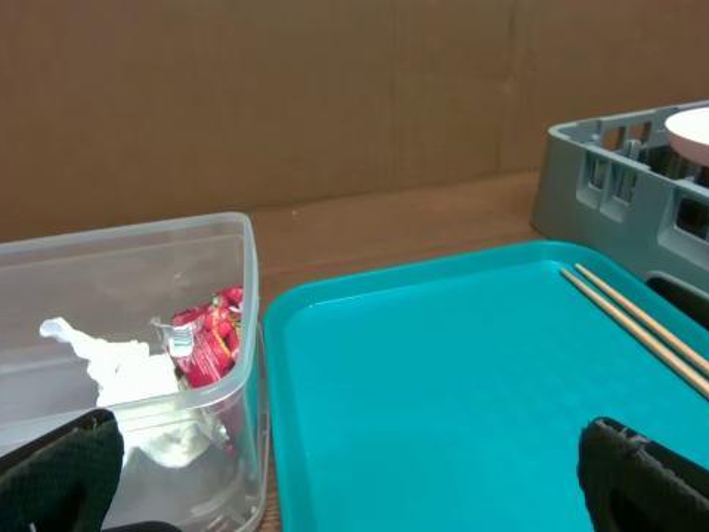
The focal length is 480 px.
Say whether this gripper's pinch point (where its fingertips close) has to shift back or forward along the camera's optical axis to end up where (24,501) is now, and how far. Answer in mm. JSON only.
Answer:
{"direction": "back", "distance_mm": 28}

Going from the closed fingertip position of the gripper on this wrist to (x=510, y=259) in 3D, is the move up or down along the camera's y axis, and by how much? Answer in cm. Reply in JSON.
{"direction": "up", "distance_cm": 4.0}

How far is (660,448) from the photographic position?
0.08 meters

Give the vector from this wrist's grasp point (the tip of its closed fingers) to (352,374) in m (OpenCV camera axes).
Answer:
(0.000, 0.042, 0.243)

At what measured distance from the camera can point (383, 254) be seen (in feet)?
1.60

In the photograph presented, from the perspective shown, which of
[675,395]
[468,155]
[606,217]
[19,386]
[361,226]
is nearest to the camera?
[675,395]

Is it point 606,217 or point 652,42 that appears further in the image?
point 652,42

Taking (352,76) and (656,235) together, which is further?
(352,76)

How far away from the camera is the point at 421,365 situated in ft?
1.12

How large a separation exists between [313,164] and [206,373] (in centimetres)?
36.8

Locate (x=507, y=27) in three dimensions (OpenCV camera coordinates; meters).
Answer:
(0.178, -0.278, 0.557)

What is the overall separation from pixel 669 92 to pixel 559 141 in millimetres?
312

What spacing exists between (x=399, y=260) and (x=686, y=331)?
0.24m

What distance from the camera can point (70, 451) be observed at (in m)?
0.08

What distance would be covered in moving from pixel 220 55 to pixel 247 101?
54 millimetres

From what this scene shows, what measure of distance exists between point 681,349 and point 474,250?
0.20 meters

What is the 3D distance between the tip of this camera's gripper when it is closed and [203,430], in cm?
13.4

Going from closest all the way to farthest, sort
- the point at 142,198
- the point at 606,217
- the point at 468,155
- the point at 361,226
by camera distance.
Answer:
the point at 606,217 < the point at 361,226 < the point at 142,198 < the point at 468,155

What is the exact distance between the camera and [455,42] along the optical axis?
0.55 meters

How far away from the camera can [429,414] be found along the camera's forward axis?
0.30 m

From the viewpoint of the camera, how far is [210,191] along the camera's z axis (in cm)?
59.2

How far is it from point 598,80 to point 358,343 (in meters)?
0.49

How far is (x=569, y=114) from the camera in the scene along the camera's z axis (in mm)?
628

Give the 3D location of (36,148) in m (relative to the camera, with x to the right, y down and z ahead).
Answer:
(-0.359, -0.132, 0.535)

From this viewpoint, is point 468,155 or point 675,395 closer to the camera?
point 675,395

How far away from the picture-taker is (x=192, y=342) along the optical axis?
0.996 ft

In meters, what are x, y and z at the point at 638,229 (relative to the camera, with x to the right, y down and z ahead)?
(0.228, -0.029, 0.383)
